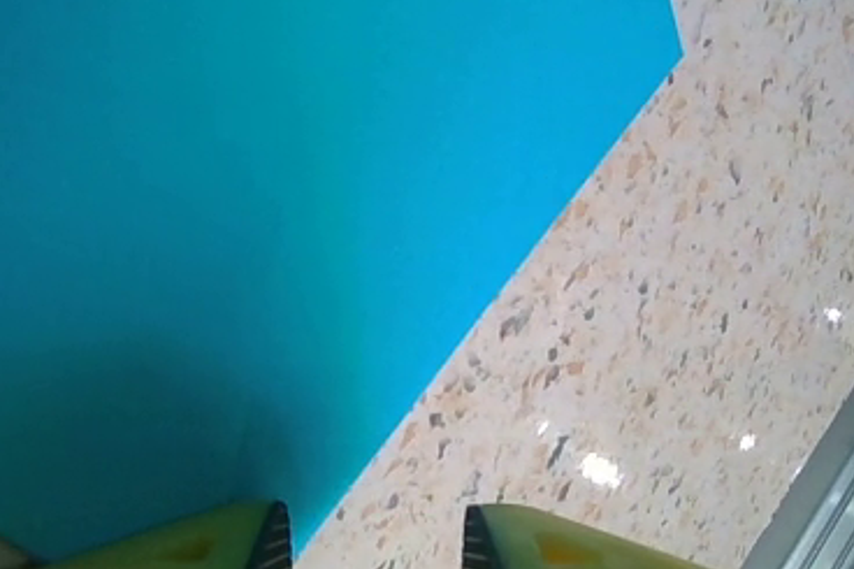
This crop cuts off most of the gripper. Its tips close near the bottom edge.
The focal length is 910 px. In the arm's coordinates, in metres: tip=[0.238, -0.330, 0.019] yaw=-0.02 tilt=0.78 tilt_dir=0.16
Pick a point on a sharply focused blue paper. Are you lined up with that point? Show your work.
Sharply focused blue paper: at (107, 105)
Spot straight below the gripper: (319, 508)
Offset right in the picture ~ -0.021 m
Offset up in the picture ~ 0.049 m
Picture right, in the arm's axes = (cos(yaw), sin(yaw)) = (cos(-0.02), sin(-0.02)) = (1.000, -0.020)
Picture up, in the arm's axes = (-sin(yaw), cos(yaw)) = (0.020, 1.000)
Move = offset right * picture right + offset up * picture up = -0.021 * (1.000, -0.020) + 0.049 * (0.020, 1.000) = (-0.020, 0.049) m
Target = tip + move = (0.238, -0.330) + (-0.020, 0.049) = (0.218, -0.281) m
Distance to move = sqrt((-0.020)**2 + 0.049**2) = 0.053 m
Lined up (within 0.02 m)? 0.053 >= 0.02, so no
